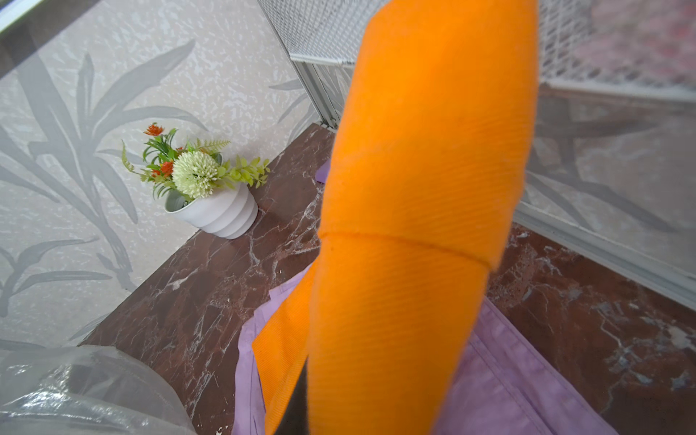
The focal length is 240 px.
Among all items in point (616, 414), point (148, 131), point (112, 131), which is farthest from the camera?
point (112, 131)

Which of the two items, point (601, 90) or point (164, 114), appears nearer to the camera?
point (601, 90)

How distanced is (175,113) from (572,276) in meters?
0.633

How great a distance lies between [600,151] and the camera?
0.695ft

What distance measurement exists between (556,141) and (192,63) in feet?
1.859

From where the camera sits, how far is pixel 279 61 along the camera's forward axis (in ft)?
1.720

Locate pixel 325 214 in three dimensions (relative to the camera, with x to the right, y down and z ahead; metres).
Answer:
(-0.004, -0.001, 0.075)

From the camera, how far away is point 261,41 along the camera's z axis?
493mm

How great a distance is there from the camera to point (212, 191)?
375mm

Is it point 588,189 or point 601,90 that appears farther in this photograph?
point 588,189

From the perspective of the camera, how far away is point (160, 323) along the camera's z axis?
1.454 ft

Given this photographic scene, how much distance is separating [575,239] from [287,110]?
1.833 ft

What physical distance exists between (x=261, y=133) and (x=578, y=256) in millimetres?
575

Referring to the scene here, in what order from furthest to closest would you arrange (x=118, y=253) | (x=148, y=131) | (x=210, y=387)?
1. (x=118, y=253)
2. (x=148, y=131)
3. (x=210, y=387)

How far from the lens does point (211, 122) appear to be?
0.510m

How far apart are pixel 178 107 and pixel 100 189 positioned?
207mm

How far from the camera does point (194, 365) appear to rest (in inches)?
14.07

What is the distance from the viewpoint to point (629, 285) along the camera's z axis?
0.662ft

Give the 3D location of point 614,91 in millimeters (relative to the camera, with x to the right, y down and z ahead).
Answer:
(95, -41, 84)

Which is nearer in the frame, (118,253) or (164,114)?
(164,114)

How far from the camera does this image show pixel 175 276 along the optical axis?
0.499 meters

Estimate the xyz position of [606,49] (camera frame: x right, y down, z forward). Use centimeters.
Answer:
(9.7, -5.7, 8.8)

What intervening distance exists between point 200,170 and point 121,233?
322 mm
